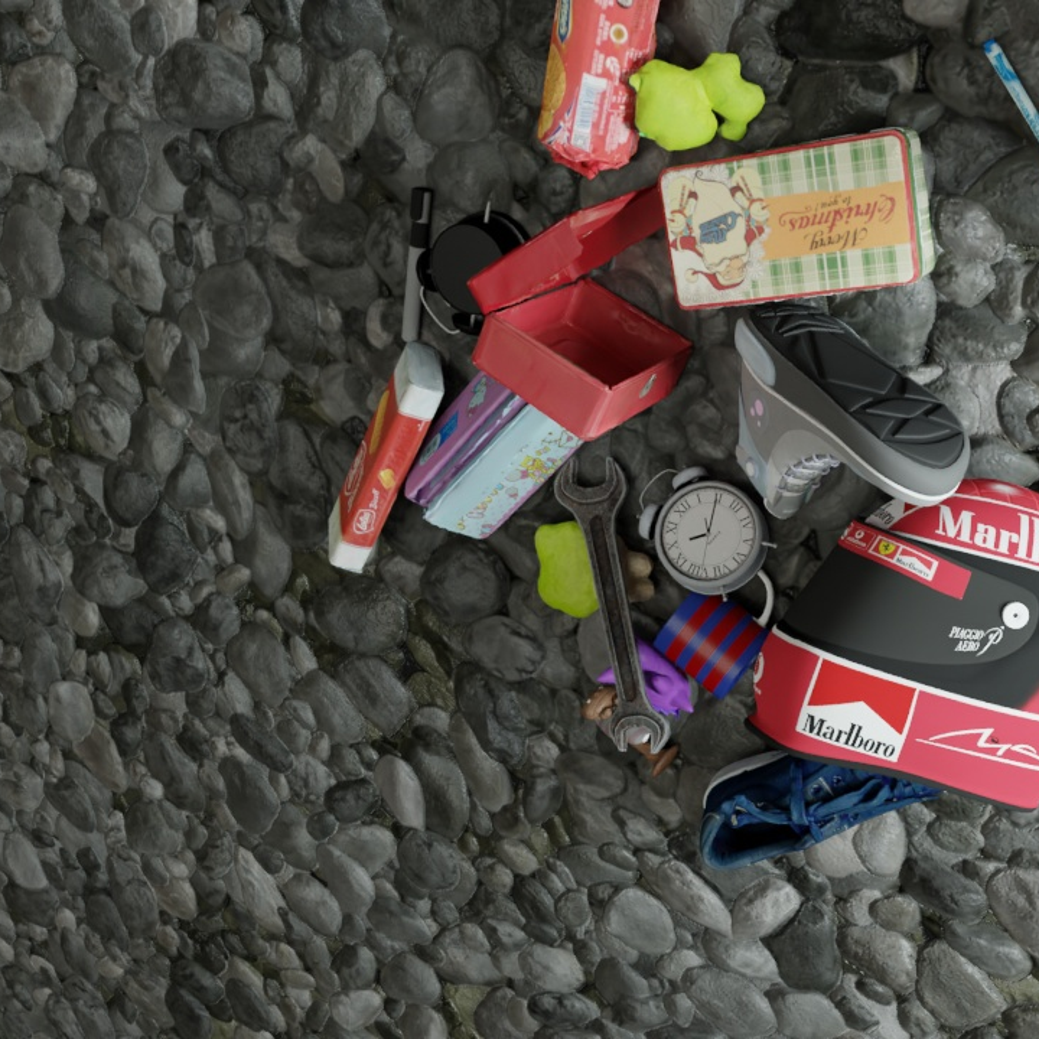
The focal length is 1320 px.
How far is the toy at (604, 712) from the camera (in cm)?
125.0
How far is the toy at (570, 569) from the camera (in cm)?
120.2
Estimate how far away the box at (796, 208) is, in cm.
101.2
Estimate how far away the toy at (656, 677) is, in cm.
119.1
